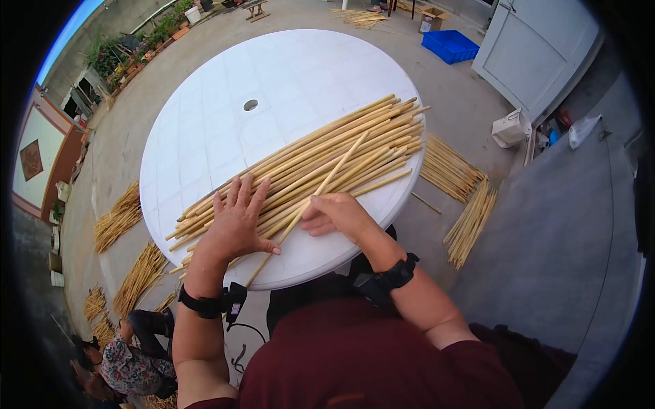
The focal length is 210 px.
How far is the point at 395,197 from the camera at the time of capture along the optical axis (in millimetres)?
401

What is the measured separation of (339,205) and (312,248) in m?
0.11

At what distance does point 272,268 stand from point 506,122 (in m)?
1.81

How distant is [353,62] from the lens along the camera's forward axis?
1.698 feet

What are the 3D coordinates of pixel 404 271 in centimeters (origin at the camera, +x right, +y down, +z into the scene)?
(11.0, 10.2, 29.6)

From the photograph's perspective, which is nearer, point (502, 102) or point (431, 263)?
point (431, 263)

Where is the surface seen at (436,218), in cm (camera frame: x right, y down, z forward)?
(62.1, 8.2, 113.9)

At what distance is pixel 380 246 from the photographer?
29.9 centimetres

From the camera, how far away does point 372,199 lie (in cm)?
40.0

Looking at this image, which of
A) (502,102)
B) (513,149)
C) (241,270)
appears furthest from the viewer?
(502,102)

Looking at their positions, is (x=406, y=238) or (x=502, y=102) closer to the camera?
(x=406, y=238)

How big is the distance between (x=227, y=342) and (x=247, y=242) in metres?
1.14

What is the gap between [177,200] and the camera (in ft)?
1.41

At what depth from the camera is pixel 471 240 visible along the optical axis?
1.07m

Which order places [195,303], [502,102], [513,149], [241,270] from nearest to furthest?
[195,303], [241,270], [513,149], [502,102]

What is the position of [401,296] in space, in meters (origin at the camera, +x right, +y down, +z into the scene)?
(0.112, 0.149, 0.303)

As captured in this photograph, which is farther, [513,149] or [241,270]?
[513,149]

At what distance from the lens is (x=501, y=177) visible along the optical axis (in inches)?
47.65

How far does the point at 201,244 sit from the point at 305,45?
679 mm

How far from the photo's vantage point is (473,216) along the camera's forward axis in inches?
43.58

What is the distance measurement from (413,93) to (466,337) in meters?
0.57

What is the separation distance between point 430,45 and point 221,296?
254.8 centimetres

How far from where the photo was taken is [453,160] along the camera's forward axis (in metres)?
1.21
